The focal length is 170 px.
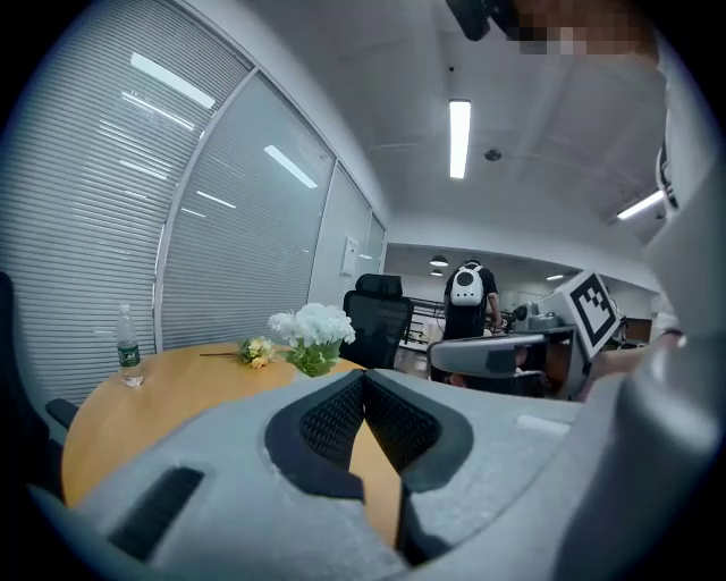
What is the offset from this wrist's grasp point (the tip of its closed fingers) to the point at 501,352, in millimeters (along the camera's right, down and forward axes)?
(104, -2, 2)

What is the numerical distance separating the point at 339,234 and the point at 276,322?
169.9 cm

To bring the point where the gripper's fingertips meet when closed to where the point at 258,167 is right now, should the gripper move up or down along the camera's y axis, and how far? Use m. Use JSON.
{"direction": "up", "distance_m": 0.797}

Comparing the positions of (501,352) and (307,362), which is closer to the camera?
(501,352)

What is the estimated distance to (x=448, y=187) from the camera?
119.99 inches

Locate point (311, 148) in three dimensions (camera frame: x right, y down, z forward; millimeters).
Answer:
(-443, -1184, 1165)

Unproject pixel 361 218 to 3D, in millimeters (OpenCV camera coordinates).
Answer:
(-40, -977, 2270)

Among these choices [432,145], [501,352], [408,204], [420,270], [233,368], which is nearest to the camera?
[501,352]

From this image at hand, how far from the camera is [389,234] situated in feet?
11.744

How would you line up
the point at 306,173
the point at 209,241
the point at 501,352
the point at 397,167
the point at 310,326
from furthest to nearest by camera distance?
the point at 397,167 > the point at 306,173 > the point at 209,241 > the point at 310,326 > the point at 501,352

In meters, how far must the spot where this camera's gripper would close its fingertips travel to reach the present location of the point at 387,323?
1.036

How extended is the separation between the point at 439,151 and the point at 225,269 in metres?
3.194

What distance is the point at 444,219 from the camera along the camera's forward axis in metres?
3.234

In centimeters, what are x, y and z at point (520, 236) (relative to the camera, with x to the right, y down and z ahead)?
(320.8, -107.6, 271.9)

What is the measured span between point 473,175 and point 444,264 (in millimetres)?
2468

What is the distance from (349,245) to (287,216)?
1.034 metres

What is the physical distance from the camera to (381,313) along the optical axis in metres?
1.161

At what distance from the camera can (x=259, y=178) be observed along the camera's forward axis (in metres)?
0.850

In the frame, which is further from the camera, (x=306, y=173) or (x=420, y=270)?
(x=420, y=270)

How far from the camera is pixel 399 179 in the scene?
3.194 meters

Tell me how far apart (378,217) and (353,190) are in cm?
98.8

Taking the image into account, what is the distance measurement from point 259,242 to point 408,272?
13.944 feet

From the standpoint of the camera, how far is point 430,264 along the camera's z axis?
4.656 meters

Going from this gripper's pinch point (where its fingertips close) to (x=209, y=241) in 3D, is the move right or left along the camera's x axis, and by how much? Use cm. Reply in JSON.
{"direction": "left", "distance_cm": 79.4}

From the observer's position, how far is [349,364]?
0.796m

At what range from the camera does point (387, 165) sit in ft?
9.279
